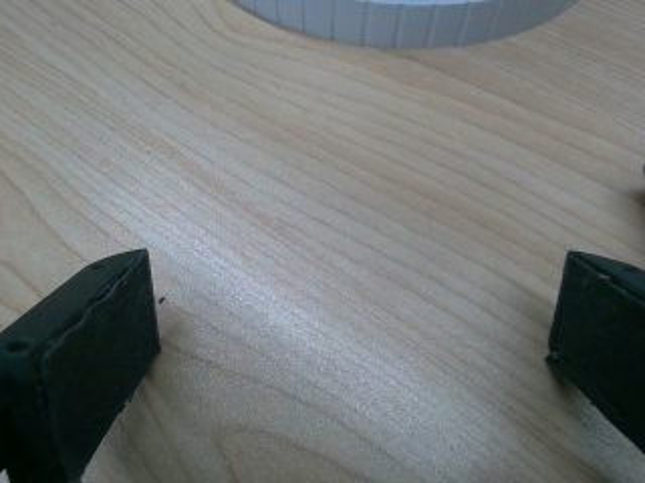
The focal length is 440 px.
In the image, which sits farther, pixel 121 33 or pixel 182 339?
pixel 121 33

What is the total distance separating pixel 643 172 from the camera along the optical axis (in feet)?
0.36

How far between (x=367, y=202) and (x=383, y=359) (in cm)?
4.1

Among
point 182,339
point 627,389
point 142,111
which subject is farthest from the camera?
point 142,111

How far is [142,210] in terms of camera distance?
0.11m

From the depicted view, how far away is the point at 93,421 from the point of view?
0.207ft

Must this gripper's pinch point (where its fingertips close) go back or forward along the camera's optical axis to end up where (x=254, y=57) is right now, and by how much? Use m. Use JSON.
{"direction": "forward", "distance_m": 0.028}

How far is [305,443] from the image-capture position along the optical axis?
8.8 centimetres

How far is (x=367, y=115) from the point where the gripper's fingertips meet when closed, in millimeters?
47

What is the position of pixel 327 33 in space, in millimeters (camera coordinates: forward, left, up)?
(142, -1, 68)

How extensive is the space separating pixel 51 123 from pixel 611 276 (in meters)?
0.14

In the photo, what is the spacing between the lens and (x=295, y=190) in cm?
11.6

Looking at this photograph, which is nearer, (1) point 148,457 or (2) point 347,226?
(1) point 148,457

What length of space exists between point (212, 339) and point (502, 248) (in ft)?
0.24

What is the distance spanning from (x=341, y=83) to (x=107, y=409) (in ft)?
0.35

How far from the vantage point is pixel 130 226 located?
111 millimetres

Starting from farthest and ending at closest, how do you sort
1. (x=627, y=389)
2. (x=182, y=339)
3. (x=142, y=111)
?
(x=142, y=111)
(x=182, y=339)
(x=627, y=389)

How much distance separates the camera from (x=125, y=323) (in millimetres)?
72

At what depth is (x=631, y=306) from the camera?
0.07 metres

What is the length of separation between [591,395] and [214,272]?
0.08 m

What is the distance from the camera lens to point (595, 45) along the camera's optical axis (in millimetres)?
144

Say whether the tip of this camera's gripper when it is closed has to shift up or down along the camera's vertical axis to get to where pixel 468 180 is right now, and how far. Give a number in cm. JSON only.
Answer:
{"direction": "up", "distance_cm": 2.3}

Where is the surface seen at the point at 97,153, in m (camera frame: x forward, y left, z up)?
(0.122, 0.063, 0.025)

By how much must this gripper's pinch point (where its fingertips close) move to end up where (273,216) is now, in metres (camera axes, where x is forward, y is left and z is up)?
(0.000, 0.019, 0.013)

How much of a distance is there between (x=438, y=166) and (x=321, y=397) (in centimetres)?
6.8

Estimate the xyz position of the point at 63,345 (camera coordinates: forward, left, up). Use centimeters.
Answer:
(5.6, 3.4, -1.3)

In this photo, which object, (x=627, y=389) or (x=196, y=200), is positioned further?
(x=196, y=200)
